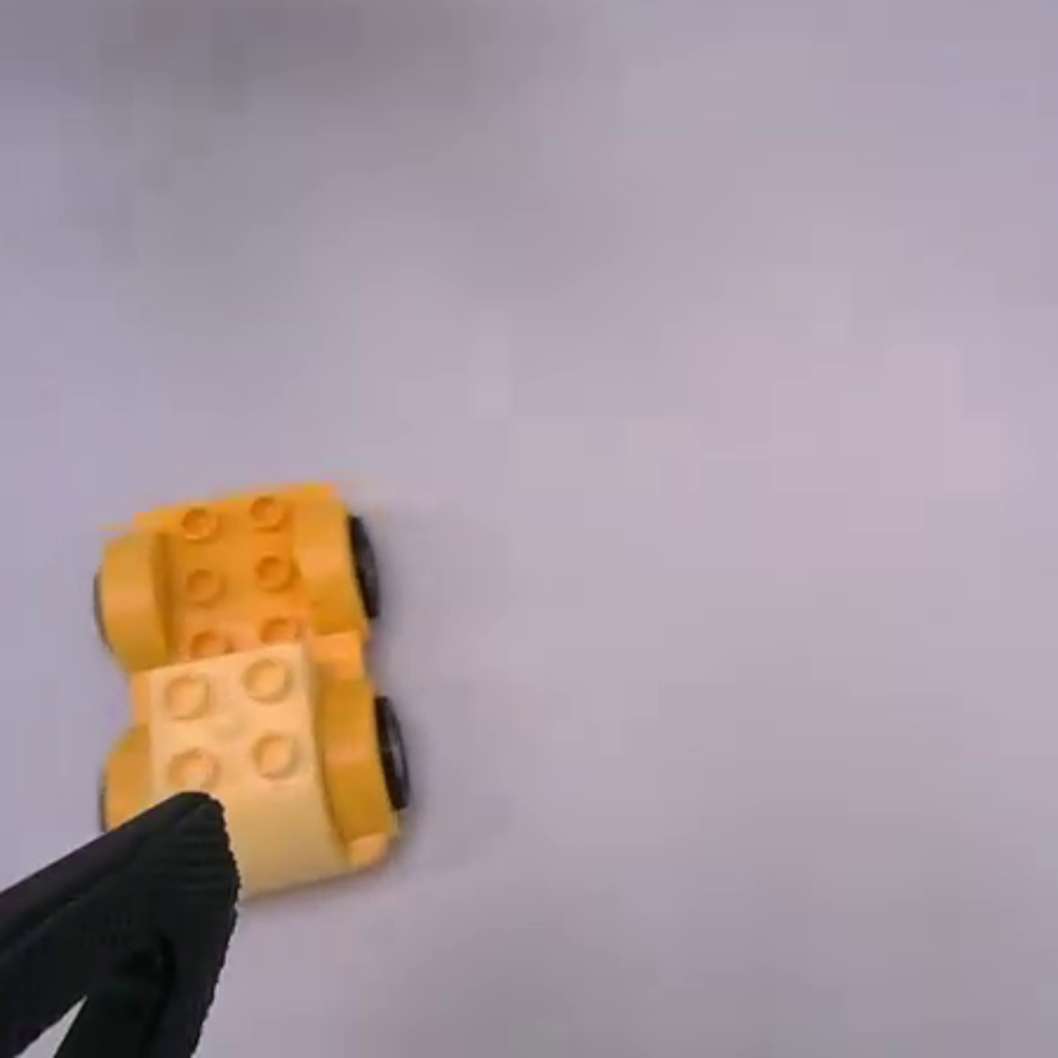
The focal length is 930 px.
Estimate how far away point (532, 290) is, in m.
0.292
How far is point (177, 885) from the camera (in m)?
0.085
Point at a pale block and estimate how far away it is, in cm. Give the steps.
Position in the image: (245, 753)
Edge pixels: (222, 656), (261, 893)
Apparent size = √((261 - 222)² + (893 - 656)²) = 240 px
Real size ≈ 5.0 cm
Depth = focal length × real size / apparent size = 930 × 5.0 / 240 = 19.4 cm
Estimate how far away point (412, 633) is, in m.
0.242
